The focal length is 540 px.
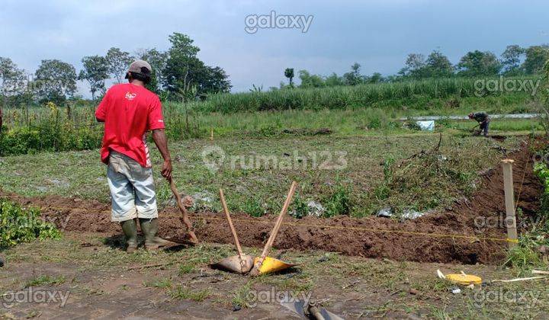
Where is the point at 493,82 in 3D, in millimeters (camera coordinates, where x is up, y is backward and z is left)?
(4009, -27938, -11356)

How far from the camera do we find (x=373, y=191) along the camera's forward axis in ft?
25.8

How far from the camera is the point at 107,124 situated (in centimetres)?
581

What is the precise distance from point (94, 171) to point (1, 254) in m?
5.17

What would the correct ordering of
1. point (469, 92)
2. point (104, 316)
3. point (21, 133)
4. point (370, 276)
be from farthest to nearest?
point (469, 92) → point (21, 133) → point (370, 276) → point (104, 316)

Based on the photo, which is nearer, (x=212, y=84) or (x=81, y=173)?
(x=81, y=173)

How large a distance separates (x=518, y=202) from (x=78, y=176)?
7.78 m

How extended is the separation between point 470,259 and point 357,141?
10.9 metres

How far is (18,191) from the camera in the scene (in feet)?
29.5

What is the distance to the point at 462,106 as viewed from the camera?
28.6 metres

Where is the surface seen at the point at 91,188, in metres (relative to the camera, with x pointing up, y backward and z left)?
(-0.47, -8.95, 3.04)

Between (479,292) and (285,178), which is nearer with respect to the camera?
(479,292)

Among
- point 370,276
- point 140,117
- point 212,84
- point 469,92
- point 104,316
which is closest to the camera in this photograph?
point 104,316

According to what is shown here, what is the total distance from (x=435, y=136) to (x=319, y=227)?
487 inches

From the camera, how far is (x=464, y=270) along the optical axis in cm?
506

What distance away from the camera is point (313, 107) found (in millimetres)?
30125

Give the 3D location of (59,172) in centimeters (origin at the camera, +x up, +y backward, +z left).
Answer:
(-26, -1111, 442)

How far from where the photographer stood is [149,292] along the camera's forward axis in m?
4.46

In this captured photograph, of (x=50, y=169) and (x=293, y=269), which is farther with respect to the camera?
(x=50, y=169)

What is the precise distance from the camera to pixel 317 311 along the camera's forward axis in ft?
12.4

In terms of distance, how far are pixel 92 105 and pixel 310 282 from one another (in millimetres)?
18234

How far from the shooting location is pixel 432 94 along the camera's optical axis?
30781mm

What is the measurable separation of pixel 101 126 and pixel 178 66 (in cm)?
2229
